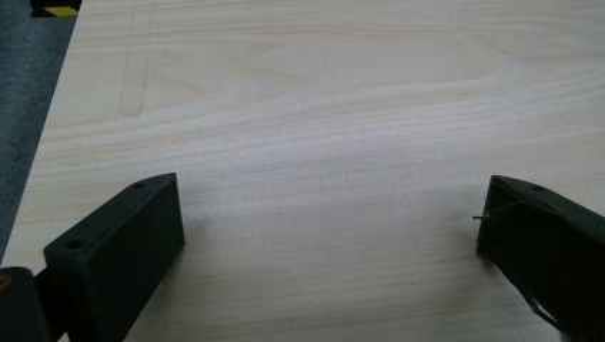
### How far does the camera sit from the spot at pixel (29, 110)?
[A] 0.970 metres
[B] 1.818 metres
A

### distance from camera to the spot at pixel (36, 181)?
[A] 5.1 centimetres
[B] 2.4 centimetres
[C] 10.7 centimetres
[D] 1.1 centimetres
C

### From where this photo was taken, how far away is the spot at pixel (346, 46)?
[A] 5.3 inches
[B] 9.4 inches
A

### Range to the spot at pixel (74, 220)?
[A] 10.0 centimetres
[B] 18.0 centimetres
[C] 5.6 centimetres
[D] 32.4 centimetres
A

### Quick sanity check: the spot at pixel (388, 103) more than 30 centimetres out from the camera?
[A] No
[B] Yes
A

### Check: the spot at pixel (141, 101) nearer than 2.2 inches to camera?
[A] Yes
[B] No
B

